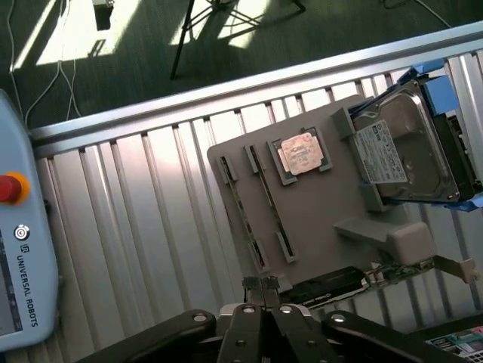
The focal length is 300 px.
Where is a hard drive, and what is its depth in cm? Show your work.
Location: (411, 150)
Edge pixels: (389, 93), (429, 201)
Span in pixels = sqrt((429 - 389)**2 + (201 - 93)**2) = 115 px
Actual span ~ 10.1 cm
Distance from the camera = focal length * actual span / span in pixels = 300 * 10.1 / 115 = 26.3 cm
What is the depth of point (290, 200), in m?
0.363
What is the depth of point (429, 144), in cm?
22.8
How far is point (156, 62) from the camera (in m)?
1.212
